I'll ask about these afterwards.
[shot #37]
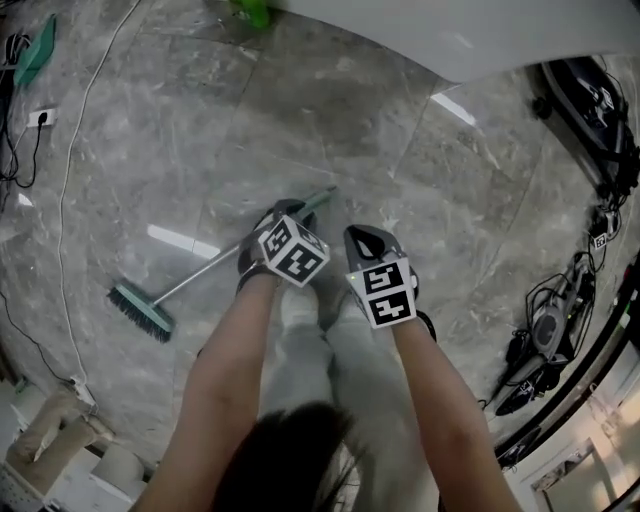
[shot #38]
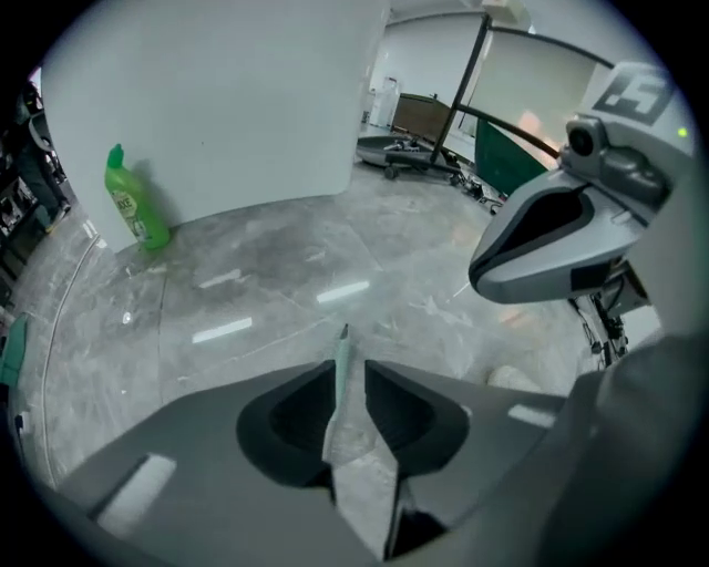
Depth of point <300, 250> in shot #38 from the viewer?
295 mm
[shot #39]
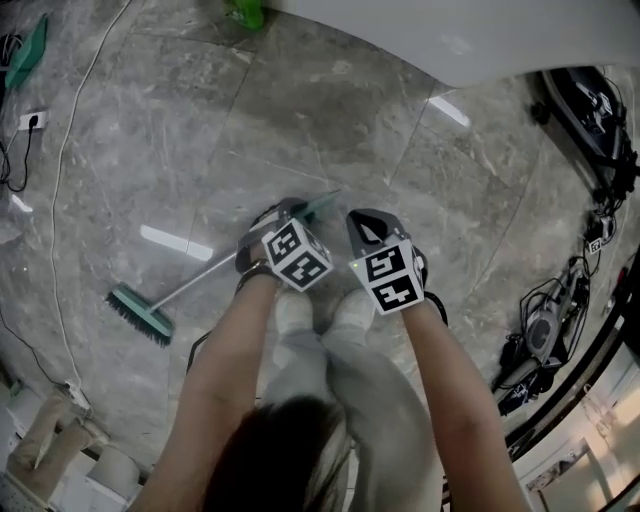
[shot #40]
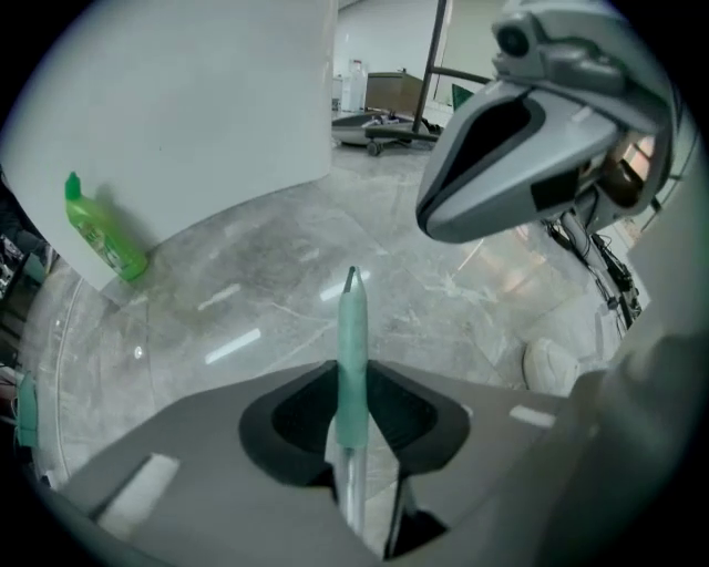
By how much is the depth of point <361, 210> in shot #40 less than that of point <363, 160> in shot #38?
330 mm
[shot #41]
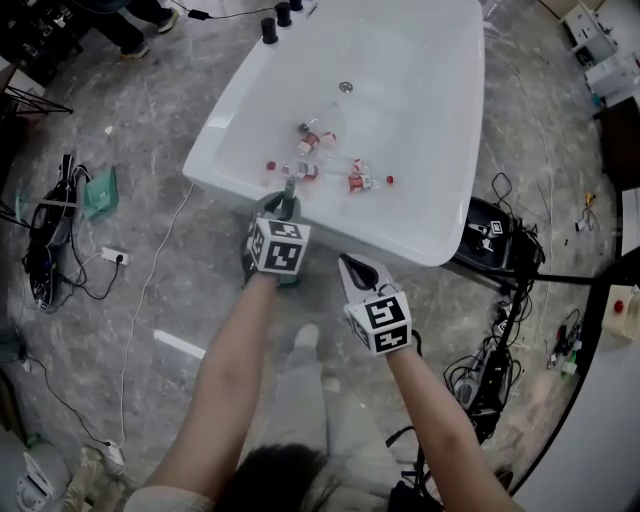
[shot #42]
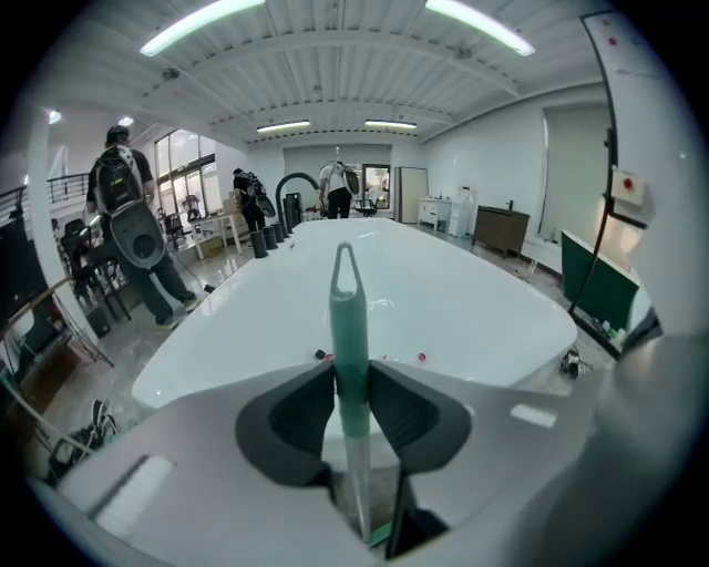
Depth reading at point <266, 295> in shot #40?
201 mm
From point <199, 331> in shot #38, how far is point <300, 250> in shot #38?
208 mm
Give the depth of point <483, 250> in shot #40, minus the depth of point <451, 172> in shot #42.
-2997 mm
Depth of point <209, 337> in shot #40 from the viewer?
164 mm
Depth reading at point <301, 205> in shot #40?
311 mm
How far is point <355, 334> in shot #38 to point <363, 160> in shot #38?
754 mm
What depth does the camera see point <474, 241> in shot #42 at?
2584 mm
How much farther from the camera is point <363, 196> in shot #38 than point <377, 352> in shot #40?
293 mm
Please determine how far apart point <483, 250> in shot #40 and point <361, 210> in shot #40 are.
260 mm
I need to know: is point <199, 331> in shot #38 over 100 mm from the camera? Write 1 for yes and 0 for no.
1
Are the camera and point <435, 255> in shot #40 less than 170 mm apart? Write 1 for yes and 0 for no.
0
